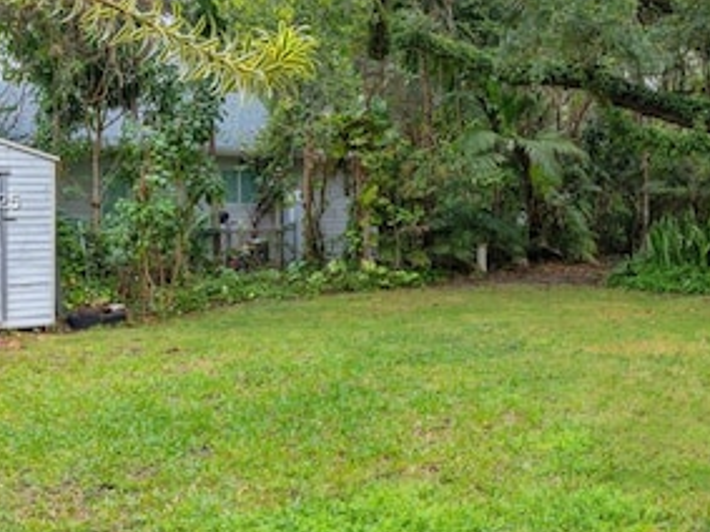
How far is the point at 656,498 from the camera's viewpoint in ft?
11.2

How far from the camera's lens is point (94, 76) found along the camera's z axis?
9279 mm

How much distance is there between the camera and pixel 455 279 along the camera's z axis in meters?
10.8

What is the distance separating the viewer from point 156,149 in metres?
8.89

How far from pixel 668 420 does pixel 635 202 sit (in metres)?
8.50

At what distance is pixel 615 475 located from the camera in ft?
12.1

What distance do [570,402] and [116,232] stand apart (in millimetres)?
5471

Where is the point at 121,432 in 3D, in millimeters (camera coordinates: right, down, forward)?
(-1187, 864, 4667)

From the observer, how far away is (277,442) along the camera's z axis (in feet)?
14.4

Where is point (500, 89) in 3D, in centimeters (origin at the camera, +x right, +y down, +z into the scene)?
(201, -244, 1089)

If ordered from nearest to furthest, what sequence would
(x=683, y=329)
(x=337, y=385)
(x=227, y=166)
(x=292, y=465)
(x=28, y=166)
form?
(x=292, y=465) → (x=337, y=385) → (x=683, y=329) → (x=28, y=166) → (x=227, y=166)

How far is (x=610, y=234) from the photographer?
41.1 ft

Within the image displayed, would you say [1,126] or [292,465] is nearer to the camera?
[292,465]

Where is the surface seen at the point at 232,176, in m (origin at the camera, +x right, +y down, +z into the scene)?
(-1.83, -1.41, 13.12)

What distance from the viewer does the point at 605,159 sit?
1231 centimetres

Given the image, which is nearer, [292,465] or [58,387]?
[292,465]

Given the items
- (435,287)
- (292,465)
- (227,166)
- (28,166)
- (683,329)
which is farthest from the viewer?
(227,166)

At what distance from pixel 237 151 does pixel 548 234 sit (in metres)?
4.84

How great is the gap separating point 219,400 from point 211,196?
456 centimetres

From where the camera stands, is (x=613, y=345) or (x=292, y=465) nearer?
(x=292, y=465)

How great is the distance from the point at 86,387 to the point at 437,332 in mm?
2784

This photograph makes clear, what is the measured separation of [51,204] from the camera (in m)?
8.15

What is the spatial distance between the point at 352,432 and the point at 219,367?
5.98ft
